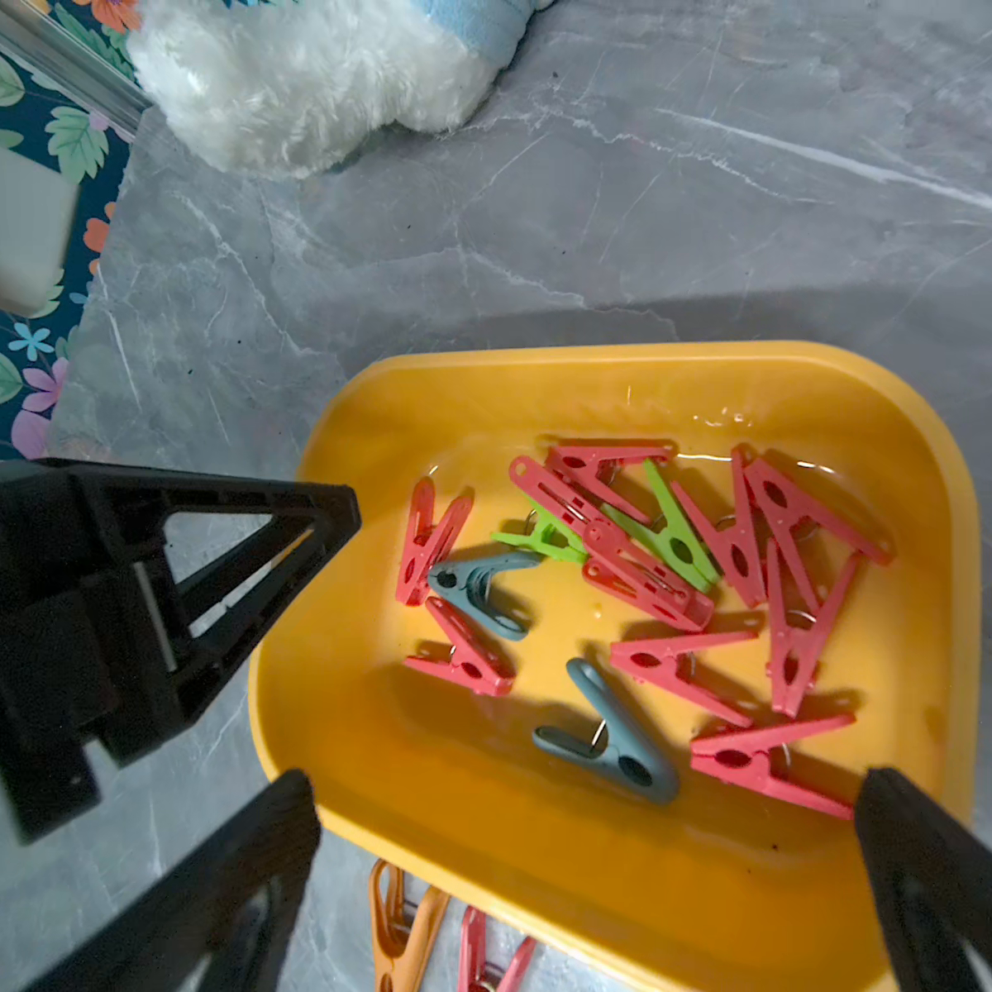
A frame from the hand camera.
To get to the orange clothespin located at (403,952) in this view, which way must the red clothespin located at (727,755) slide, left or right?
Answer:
Left.
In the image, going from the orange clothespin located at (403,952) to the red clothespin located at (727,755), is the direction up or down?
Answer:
Up.
